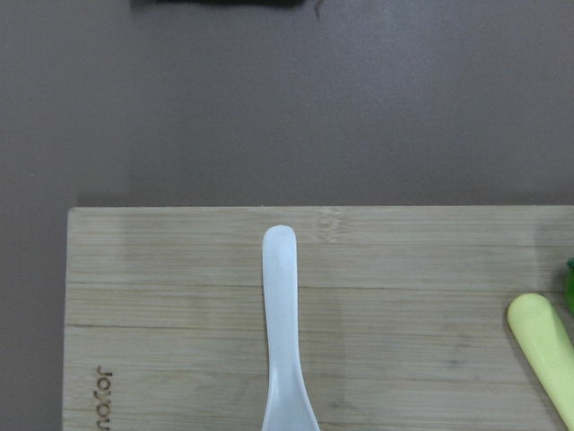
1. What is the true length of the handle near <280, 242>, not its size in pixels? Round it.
Maybe 3 inches.
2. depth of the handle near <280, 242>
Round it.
Its depth is about 8 inches.
